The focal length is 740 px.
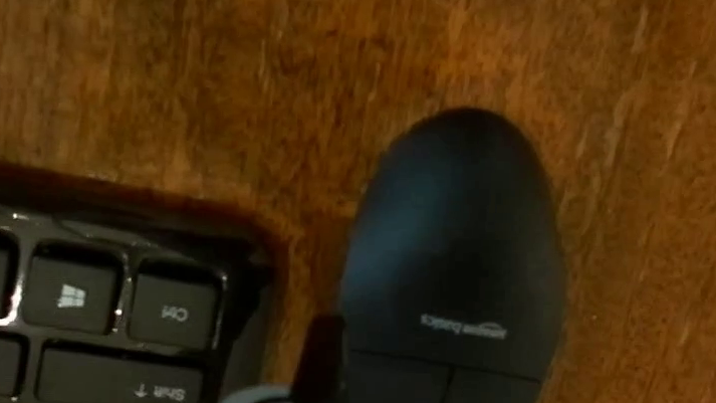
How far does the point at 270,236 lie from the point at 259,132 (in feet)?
0.090

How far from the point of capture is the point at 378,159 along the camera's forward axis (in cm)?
19.7

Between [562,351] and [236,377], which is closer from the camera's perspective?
[236,377]

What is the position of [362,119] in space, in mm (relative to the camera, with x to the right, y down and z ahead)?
(1, -21, 194)

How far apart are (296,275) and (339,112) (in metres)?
0.045

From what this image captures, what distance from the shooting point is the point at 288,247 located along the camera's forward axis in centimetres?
19.8

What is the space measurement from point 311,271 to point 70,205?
62 mm

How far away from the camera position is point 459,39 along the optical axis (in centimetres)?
19.3

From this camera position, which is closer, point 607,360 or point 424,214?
point 424,214

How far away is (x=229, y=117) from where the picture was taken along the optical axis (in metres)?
0.191

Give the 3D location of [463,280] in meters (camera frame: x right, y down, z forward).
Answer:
(0.026, 0.019, 0.177)

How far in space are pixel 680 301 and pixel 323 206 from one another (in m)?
0.111

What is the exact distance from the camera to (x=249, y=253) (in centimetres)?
18.8

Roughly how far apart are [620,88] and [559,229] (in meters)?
0.041

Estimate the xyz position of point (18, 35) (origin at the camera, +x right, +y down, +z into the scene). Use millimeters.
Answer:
(-79, -38, 183)

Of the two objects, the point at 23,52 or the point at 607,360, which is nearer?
the point at 23,52

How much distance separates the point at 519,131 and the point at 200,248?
0.089m

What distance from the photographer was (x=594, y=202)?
0.674 ft

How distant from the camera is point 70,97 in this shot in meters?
0.186

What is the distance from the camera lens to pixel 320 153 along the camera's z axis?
7.67 inches

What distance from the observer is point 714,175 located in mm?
208
